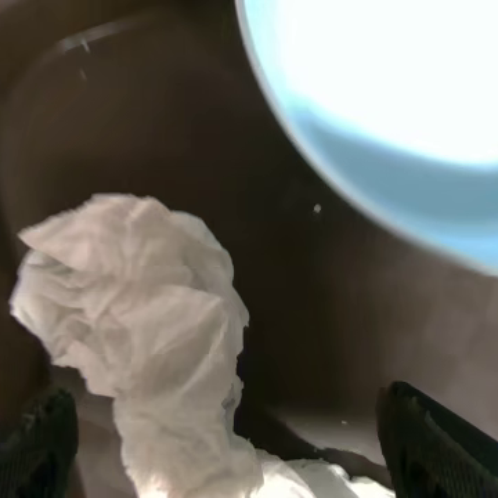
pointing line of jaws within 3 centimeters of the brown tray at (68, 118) No.
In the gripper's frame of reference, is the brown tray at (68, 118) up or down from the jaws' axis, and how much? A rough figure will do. Move the gripper 5 centimeters up.
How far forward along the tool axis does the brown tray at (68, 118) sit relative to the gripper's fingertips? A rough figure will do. About 7 centimeters along the axis.
